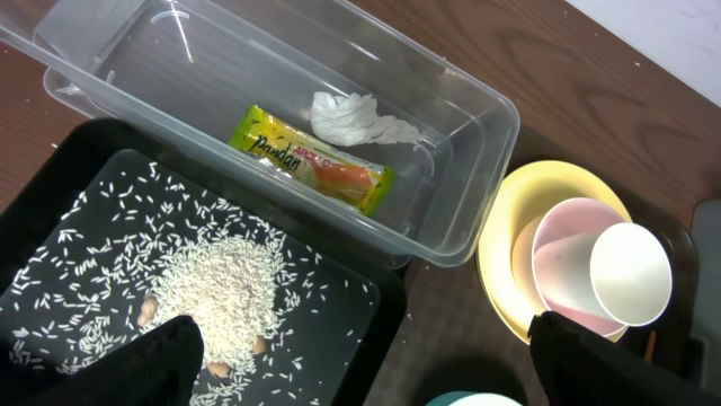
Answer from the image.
**Question:** What is the projected distance from the fingertips to the white cup along the approach direction? A rough figure will do. Reply in plain English.
**Answer:** Along the tool axis, the white cup sits beyond the tool tip by 0.15 meters.

**Question:** hmm, the black tray seen at column 106, row 144... left of my hand or right? Reply in plain English.
**Answer:** To reach the black tray seen at column 106, row 144, the hand has to go left.

**Question:** In the photo, does the white cup appear to the left of the hand?
**Answer:** no

**Question:** I need to line up with the yellow-green snack wrapper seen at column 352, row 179. How far sideways? A rough figure will do. Reply in plain English.
**Answer:** Taken left-right from the claw, the yellow-green snack wrapper is located 0.01 meters to the left.

**Question:** what's the forward distance to the black tray seen at column 106, row 144 from the fingertips along the gripper's axis
A rough figure will do. Reply in plain English.
**Answer:** Looking down the gripper's axis, the fingertips are behind the black tray seen at column 106, row 144 by 0.20 meters.

**Question:** Along the approach axis only, how far from the fingertips to the yellow-green snack wrapper? A rough figure will do. Reply in plain English.
**Answer:** The forward distance from the fingertips along the gripper's pointing direction to the yellow-green snack wrapper is 0.22 meters.

